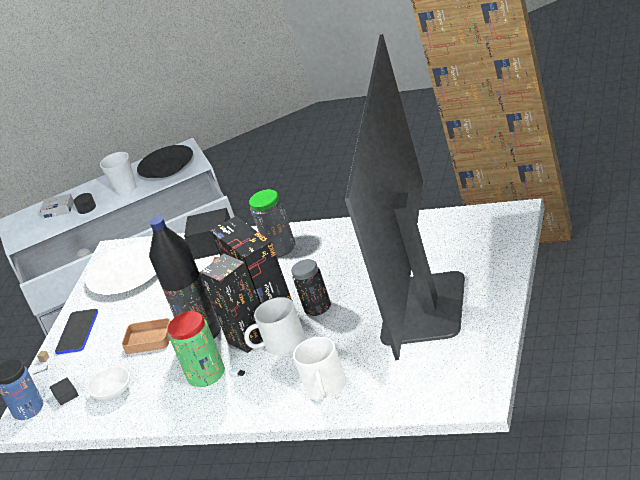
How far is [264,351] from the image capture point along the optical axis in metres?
2.992

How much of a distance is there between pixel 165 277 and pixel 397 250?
525 mm

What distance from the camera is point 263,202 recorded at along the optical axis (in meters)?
3.197

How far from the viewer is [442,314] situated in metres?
2.914

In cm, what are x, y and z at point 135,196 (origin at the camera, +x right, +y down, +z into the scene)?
(-54.5, -12.9, 413.1)

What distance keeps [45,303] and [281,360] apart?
48.43 inches

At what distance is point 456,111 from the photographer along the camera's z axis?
4.181 meters

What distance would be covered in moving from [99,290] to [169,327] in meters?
0.486

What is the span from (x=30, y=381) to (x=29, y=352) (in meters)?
1.726

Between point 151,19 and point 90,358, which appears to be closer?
point 90,358

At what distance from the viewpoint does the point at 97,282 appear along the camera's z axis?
132.81 inches

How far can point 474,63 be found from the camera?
4.069 metres

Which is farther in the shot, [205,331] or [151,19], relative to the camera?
[151,19]

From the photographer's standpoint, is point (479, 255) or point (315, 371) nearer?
point (315, 371)

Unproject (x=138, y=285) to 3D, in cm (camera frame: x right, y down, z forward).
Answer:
(-42.8, 10.7, 329.6)

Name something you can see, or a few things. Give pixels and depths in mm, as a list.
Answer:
- bowl (109,383): 3039 mm
- mug (277,327): 2921 mm

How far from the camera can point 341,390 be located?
2818 mm

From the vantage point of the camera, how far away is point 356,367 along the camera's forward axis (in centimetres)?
286.5
